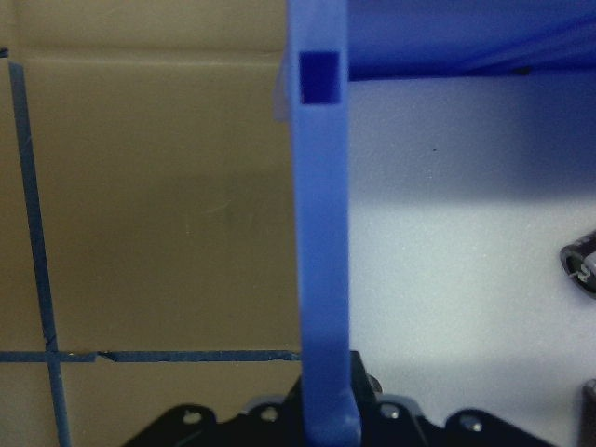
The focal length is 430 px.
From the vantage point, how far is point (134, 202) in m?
0.331

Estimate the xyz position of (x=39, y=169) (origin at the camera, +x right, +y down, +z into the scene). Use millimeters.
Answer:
(-197, -40, 323)

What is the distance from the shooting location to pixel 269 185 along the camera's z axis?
33.3 cm

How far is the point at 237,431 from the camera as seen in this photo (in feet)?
0.349

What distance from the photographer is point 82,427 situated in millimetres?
373

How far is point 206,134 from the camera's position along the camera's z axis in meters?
0.322

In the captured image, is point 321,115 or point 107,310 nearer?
point 321,115

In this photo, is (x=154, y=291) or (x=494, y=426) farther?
(x=154, y=291)

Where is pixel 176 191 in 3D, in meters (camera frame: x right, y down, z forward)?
(-0.096, -0.024, 0.331)

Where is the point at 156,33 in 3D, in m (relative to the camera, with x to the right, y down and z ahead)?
(-0.103, -0.134, 0.306)

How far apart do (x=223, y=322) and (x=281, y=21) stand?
0.237m

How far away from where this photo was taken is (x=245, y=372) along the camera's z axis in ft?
1.204

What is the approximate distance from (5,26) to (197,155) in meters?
0.159

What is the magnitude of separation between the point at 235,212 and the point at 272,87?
0.324 feet

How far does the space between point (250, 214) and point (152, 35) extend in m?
0.146

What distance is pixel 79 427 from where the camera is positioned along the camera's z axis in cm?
37.2

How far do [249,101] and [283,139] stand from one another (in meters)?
0.037

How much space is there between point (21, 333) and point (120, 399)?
0.097 meters

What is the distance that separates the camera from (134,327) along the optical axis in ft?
1.161

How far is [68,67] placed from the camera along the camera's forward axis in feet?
1.011

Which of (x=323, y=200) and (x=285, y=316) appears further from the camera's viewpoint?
(x=285, y=316)
